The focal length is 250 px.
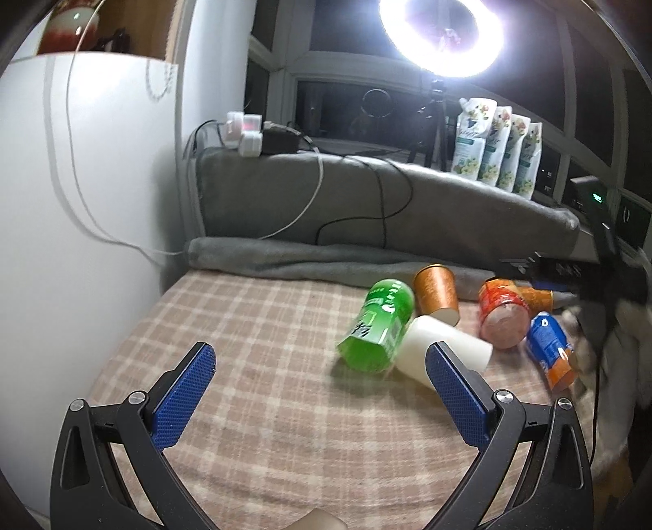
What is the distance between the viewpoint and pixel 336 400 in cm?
23.7

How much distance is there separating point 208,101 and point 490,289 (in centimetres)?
66.1

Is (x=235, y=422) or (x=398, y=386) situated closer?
(x=235, y=422)

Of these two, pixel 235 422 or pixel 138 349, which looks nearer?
pixel 235 422

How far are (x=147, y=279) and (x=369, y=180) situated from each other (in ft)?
1.370

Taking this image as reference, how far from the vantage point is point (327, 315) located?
35.3 cm

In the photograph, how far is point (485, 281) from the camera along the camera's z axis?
0.360 m

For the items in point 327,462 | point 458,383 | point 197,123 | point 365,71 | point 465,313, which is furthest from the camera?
point 365,71

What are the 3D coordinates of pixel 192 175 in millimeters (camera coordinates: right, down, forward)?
(-238, -177, 394)

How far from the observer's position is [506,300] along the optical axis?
27.6 cm

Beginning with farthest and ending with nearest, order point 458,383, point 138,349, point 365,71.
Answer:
point 365,71, point 138,349, point 458,383

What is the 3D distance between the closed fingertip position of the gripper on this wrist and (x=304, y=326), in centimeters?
20.4

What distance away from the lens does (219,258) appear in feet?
1.328

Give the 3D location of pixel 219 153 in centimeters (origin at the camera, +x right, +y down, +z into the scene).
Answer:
(-18.1, -21.0, 38.5)

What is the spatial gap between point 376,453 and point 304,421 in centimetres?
7.6

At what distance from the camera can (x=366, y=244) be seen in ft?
1.421

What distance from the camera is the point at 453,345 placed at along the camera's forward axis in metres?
0.224

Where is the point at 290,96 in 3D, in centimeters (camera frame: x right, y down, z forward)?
(-14.0, -78.9, 92.4)

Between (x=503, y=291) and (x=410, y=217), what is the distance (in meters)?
0.196

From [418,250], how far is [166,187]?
1.576 ft

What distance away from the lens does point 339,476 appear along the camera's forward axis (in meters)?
0.163

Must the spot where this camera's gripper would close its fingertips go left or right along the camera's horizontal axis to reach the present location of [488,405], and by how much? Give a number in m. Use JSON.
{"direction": "right", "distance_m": 0.054}

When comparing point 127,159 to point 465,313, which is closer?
point 127,159

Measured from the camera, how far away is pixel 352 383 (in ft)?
0.848

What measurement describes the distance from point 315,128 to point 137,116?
934 millimetres

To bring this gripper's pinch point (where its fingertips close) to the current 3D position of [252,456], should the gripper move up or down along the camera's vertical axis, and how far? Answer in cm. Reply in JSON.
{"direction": "down", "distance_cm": 13.0}

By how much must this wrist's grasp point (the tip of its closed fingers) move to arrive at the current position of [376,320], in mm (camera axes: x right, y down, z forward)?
(61, 19, 138)
